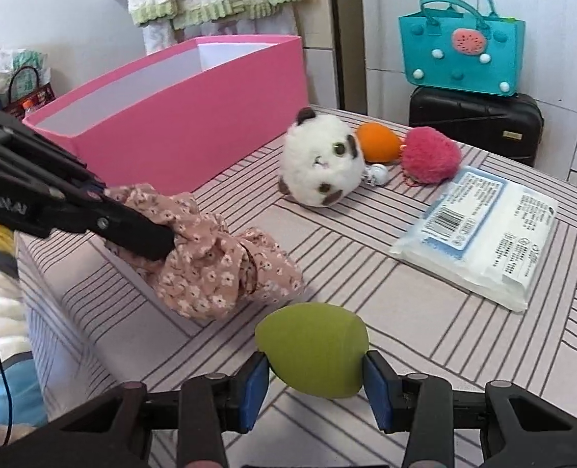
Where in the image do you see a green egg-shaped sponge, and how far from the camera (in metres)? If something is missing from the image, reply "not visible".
(315, 356), 0.135 m

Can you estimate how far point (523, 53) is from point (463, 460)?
Straight line: 1.062 m.

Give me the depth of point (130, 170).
It's about 0.304 m away.

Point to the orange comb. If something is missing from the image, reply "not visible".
not visible

